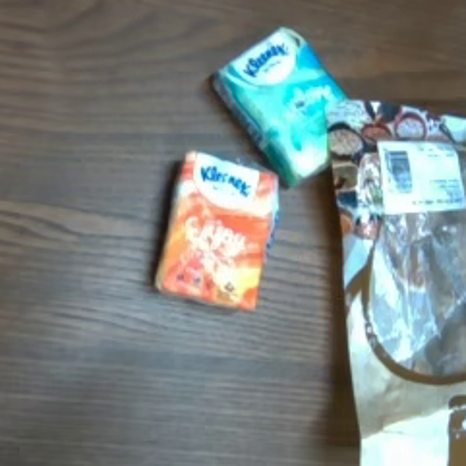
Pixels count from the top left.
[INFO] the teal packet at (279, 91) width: 5.5 cm
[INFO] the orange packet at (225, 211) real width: 5.1 cm
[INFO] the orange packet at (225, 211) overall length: 7.2 cm
